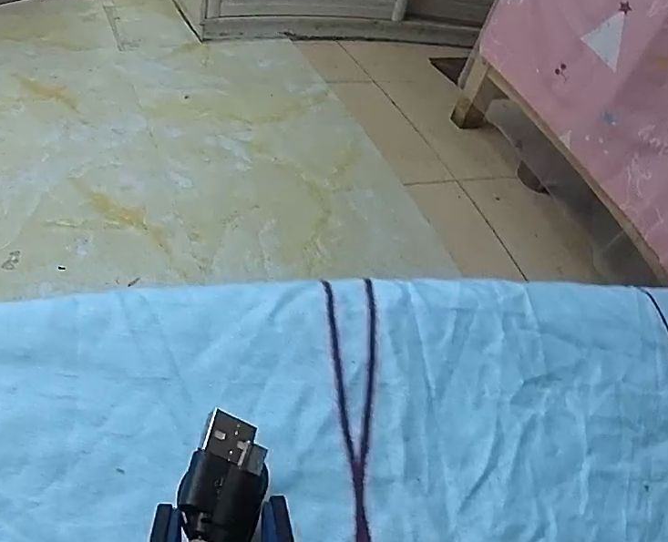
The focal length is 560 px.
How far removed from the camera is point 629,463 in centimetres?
17.9

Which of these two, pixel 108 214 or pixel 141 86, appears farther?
pixel 141 86

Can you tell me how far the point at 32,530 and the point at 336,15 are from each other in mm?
2040

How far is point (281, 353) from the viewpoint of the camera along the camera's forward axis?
0.552ft

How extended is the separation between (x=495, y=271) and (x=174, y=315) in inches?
50.05

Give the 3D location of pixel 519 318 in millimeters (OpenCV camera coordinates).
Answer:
(70, 15, 202)

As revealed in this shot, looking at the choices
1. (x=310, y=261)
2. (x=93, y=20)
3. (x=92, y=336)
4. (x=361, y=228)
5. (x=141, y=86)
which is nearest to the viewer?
(x=92, y=336)

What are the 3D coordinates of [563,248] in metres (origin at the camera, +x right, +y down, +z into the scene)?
(0.654, -0.088, 1.503)

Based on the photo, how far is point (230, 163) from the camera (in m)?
1.37

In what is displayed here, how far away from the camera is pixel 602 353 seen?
204 millimetres

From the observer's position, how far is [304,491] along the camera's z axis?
0.14 meters

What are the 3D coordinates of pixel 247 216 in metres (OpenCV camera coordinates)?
(-0.192, -0.126, 1.262)

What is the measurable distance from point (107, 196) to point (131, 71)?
0.58 m

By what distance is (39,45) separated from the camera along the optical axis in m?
1.60

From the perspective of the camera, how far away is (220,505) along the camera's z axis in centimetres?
10.7

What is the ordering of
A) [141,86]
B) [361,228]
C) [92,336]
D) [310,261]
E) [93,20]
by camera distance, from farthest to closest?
[93,20] > [141,86] > [361,228] > [310,261] > [92,336]

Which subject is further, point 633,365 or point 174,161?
point 174,161

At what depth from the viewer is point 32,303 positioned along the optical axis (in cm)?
15.7

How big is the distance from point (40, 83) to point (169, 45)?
0.45 meters

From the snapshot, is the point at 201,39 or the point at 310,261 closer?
the point at 310,261

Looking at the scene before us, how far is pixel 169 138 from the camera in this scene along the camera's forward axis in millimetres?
1381

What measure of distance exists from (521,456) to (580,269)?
144.6 centimetres

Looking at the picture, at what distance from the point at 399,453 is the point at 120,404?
0.269 feet
